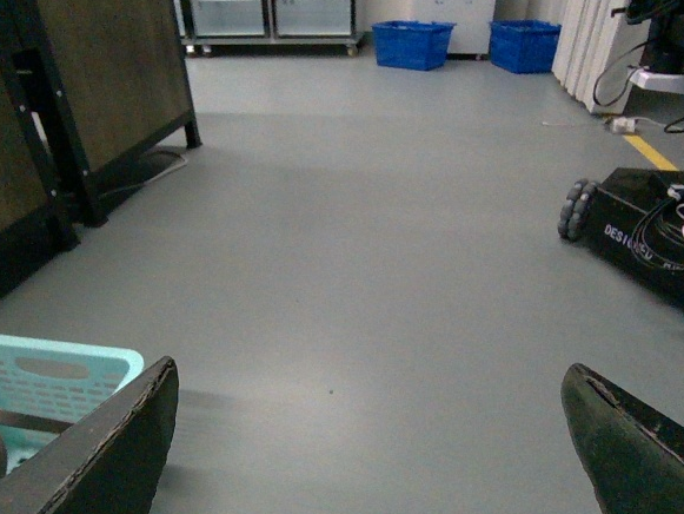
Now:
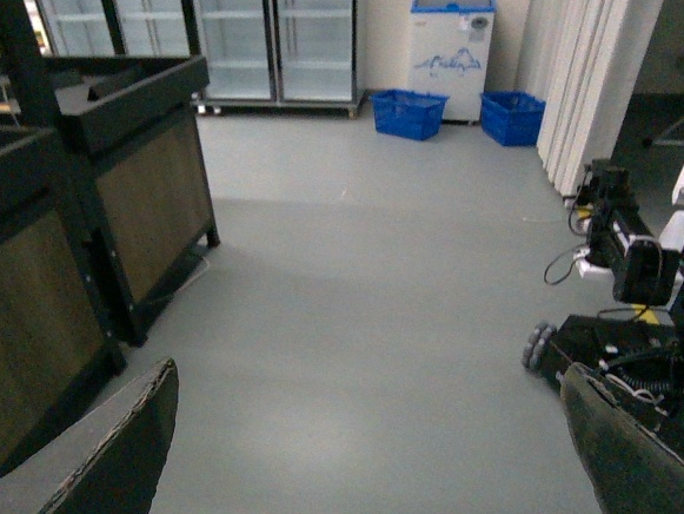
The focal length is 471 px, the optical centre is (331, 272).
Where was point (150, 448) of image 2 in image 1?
on the gripper
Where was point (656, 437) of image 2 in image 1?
on the gripper
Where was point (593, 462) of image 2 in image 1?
on the gripper
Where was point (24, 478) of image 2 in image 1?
on the gripper
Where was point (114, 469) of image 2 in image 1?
on the gripper
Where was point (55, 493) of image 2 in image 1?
on the gripper
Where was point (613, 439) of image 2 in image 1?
on the gripper
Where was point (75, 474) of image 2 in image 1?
on the gripper
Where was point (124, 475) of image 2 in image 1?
on the gripper
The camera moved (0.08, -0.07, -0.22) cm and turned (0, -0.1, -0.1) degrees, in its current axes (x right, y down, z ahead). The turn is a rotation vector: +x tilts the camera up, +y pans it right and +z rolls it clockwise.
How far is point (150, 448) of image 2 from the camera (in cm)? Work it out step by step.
Same point in image 1: it moves with the camera, so can't triangulate
Depth by eye ≈ 8.6 cm
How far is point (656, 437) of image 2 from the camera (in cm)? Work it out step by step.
Same point in image 1: it moves with the camera, so can't triangulate
Depth by eye ≈ 7.5 cm
